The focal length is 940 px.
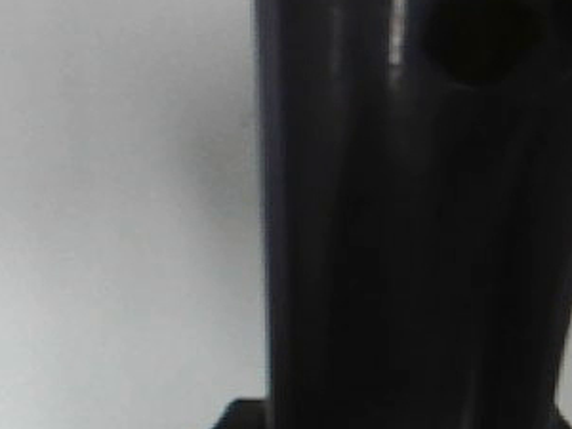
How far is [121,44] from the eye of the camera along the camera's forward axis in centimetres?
15.2

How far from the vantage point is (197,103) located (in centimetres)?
15.6

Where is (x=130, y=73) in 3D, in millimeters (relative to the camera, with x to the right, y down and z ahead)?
(-24, -22, 154)

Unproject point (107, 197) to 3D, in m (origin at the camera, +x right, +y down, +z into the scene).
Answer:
(-0.030, -0.003, 0.165)

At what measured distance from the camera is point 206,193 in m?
0.164

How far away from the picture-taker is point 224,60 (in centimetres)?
15.2

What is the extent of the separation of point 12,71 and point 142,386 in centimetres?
6.3

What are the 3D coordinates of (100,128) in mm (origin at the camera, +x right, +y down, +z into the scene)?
(-30, -14, 159)

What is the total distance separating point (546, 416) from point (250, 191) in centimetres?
7.1

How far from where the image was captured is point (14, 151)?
0.162m

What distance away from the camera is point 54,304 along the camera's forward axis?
17.6cm

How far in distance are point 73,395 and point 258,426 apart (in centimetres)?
8.5

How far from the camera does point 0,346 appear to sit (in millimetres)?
180

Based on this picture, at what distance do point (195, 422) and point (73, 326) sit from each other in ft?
0.098

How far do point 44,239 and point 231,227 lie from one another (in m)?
0.032

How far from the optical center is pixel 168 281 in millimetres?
172

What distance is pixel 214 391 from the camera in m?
0.182
